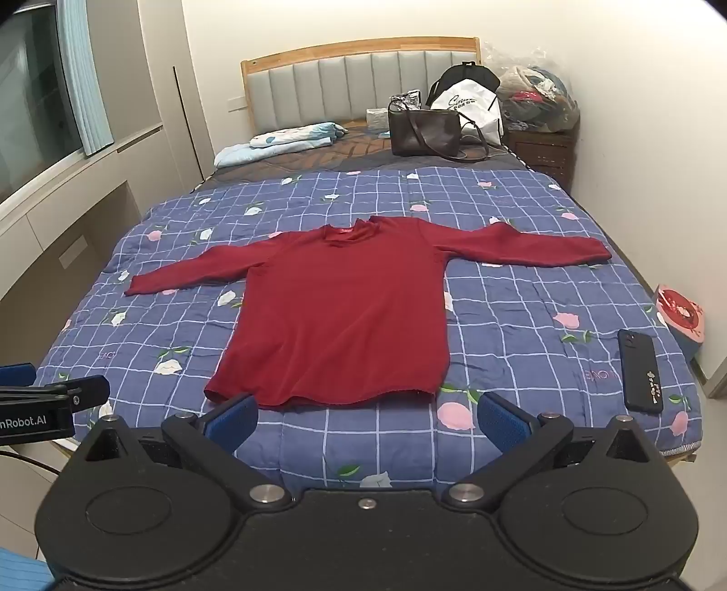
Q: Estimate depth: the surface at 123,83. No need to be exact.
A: Approximately 1.32 metres.
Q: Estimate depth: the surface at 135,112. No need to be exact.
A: Approximately 1.47 metres.
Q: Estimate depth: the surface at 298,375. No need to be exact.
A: Approximately 0.49 metres.
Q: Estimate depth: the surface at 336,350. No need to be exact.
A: Approximately 0.51 metres.
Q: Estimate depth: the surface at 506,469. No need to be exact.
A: Approximately 0.06 metres.
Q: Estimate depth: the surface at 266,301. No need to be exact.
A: Approximately 0.63 metres.
